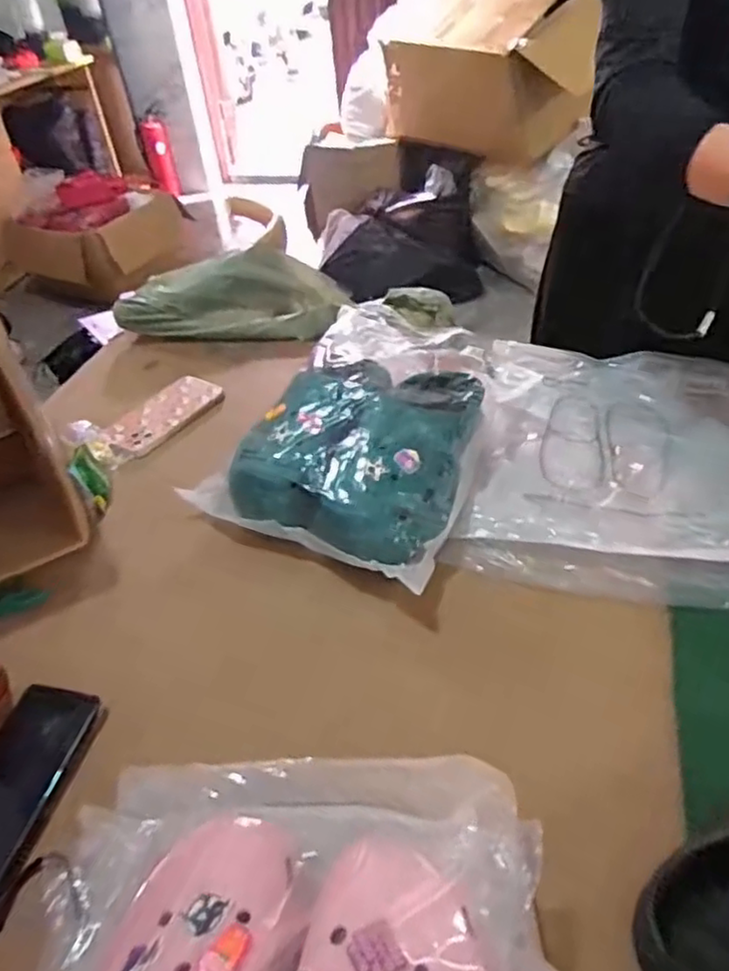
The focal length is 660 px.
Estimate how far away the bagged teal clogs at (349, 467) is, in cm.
73.9
